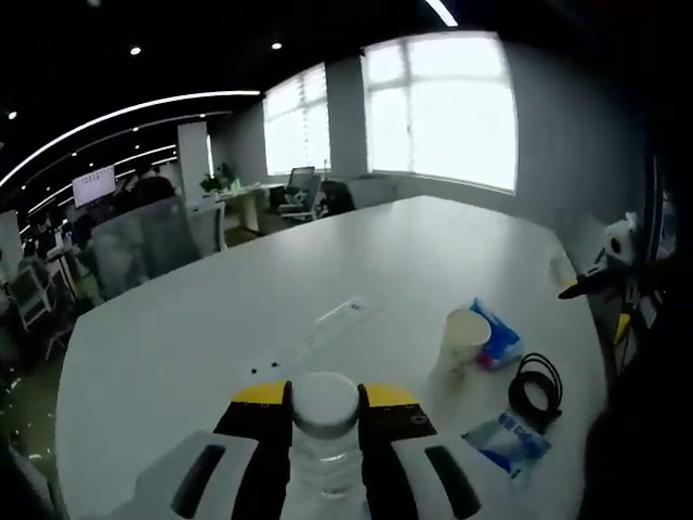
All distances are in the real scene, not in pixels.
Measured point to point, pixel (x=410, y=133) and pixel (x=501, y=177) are 105.5 centimeters apart.
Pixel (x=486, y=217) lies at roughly 102.5 centimeters from the camera.
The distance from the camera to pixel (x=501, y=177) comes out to 151.1 centimeters.
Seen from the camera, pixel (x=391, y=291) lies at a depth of 49.1 centimeters.
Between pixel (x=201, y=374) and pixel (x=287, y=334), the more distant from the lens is pixel (x=287, y=334).
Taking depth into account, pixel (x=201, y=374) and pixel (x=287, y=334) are 17.2 centimeters apart.
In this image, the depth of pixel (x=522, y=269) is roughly 52.6 centimeters.
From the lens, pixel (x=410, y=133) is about 201.8 centimeters away.
